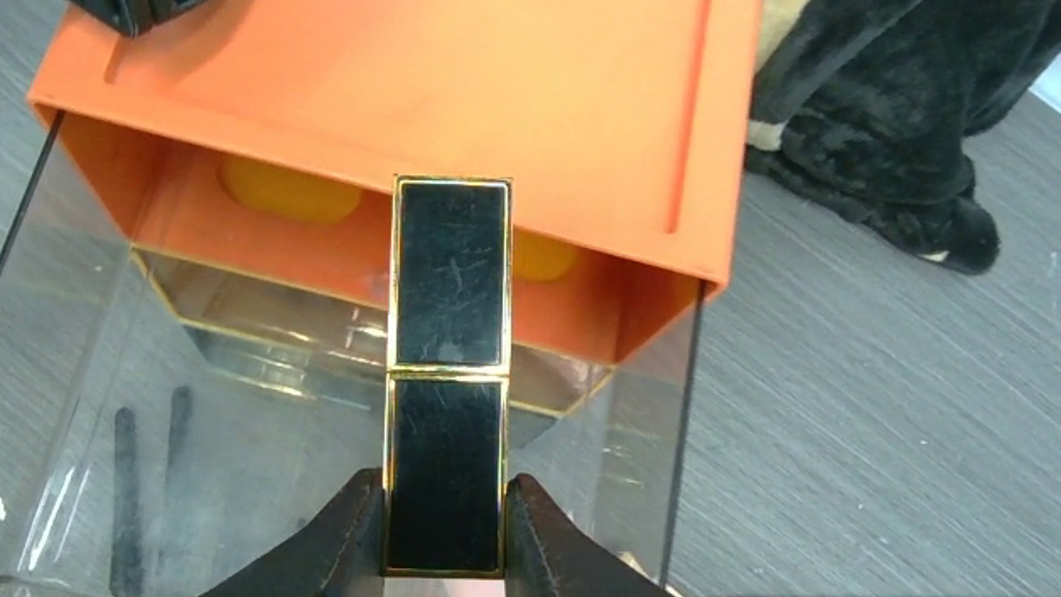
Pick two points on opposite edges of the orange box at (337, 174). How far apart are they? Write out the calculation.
True size ≈ 16.5 cm
Edge pixels: (85, 174), (739, 174)
Size in pixels = 739 - 85 = 654 px
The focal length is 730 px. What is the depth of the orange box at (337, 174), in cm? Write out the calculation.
Depth = focal length * true size / size in pixels = 730 * 16.5 / 654 = 18.4 cm
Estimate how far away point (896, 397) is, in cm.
41.4
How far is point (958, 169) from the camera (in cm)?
38.6
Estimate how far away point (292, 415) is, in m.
0.367
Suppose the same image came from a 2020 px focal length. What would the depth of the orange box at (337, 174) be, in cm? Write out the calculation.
Depth = focal length * true size / size in pixels = 2020 * 16.5 / 654 = 51.0 cm
